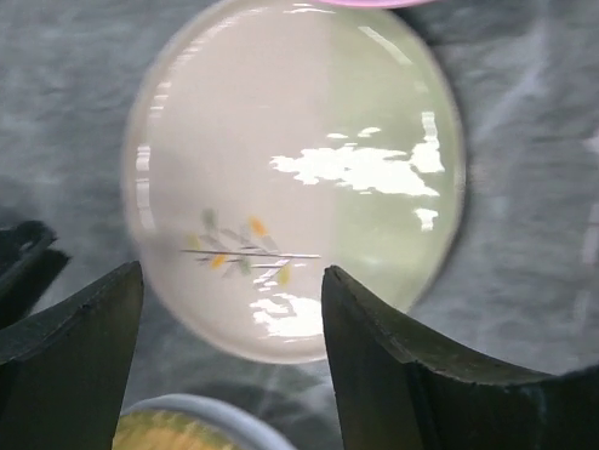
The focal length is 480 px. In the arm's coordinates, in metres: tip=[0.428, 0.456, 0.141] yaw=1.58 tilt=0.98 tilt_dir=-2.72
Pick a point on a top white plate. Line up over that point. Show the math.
Top white plate: pixel (294, 147)
Spot straight below the gripper: (356, 250)
Offset right in the picture: about -0.036 m
Offset up in the picture: about 0.057 m
Picture right, in the arm's axes = (cos(yaw), sin(yaw)) = (cos(1.58), sin(1.58)) = (-0.009, 1.000)
Picture up, in the arm's axes = (-sin(yaw), cos(yaw)) = (-1.000, -0.009)
Move = offset right * picture right + offset up * picture up = -0.036 * (-0.009, 1.000) + 0.057 * (-1.000, -0.009) = (-0.057, -0.037) m
New position = tip + move = (0.428, 0.456) + (-0.057, -0.037) = (0.371, 0.419) m
Length of the move = sqrt((-0.057)^2 + (-0.037)^2) = 0.068 m
Lined up before moving (within 0.02 m)? 0.068 >= 0.02, so no
